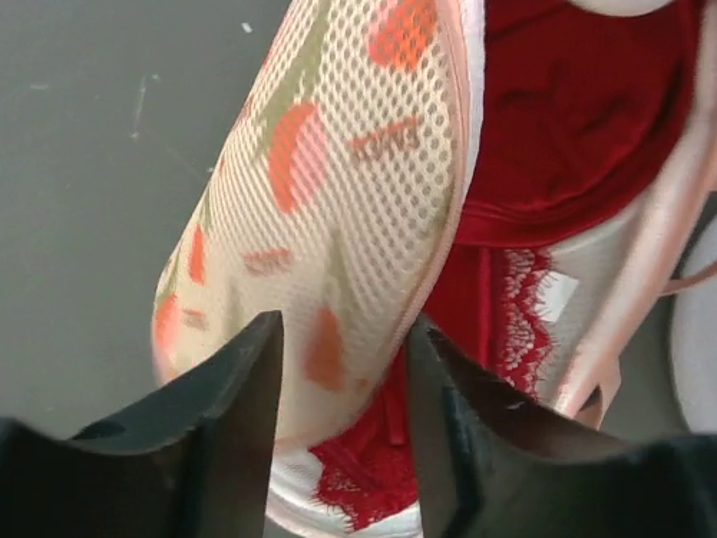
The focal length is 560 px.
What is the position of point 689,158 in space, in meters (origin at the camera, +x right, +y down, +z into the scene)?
(0.098, -0.033, 0.167)

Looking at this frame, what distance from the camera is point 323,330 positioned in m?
0.15

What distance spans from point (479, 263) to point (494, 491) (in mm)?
162

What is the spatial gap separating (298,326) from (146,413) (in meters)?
0.07

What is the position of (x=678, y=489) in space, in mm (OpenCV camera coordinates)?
(18, 12, 32)

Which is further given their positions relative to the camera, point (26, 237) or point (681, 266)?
point (26, 237)

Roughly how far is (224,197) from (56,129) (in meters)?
0.23

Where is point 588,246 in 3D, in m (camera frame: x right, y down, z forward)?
(0.079, -0.008, 0.195)

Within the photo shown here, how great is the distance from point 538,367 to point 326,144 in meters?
0.13

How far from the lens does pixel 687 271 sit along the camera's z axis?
0.26 metres

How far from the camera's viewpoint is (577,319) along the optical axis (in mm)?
205

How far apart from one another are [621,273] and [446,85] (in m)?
0.12

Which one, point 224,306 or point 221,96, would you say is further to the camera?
point 221,96

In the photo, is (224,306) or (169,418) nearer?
(169,418)

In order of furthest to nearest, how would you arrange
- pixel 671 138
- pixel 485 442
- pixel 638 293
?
1. pixel 638 293
2. pixel 671 138
3. pixel 485 442

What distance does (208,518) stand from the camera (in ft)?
0.23

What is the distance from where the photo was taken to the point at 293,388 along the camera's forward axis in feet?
0.53

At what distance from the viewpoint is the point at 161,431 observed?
0.07 m

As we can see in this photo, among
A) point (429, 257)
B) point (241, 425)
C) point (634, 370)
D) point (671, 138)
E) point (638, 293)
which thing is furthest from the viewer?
point (634, 370)

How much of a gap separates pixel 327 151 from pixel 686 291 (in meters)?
0.20

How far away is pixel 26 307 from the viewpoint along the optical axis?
12.25 inches

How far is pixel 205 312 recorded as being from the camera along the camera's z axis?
187 millimetres

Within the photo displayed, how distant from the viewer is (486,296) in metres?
0.21
